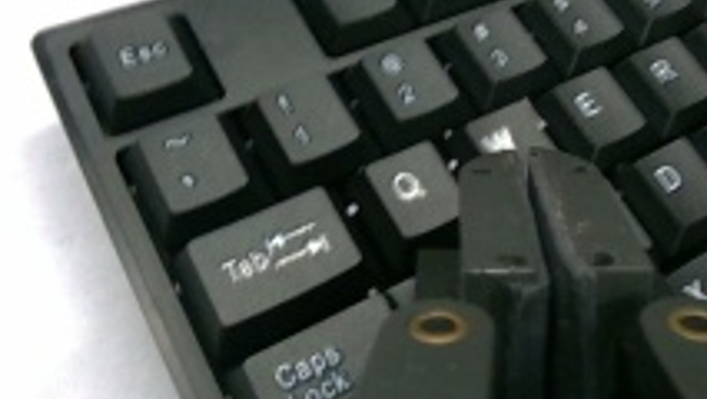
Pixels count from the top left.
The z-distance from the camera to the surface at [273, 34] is 13 cm.
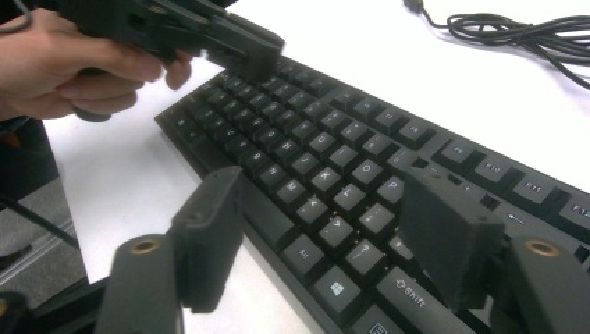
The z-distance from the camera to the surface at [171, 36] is 17 cm.
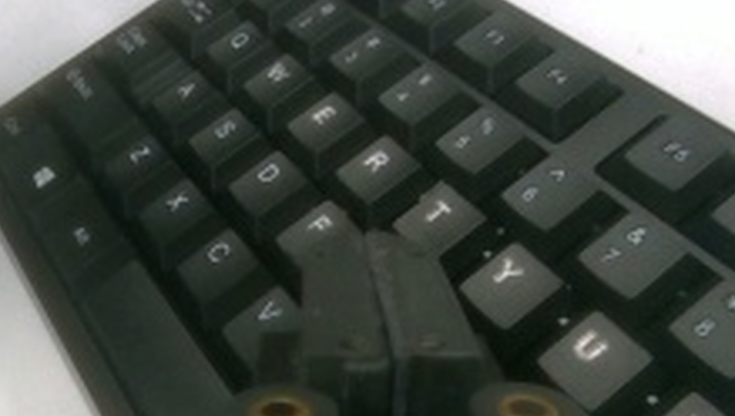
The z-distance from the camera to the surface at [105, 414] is 14 cm.
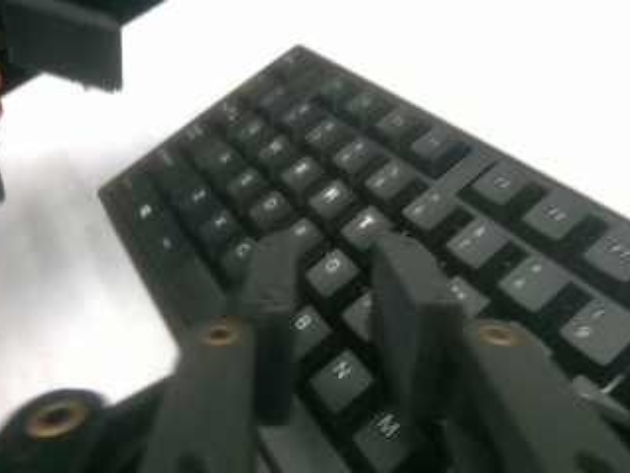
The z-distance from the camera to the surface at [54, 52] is 17 cm.
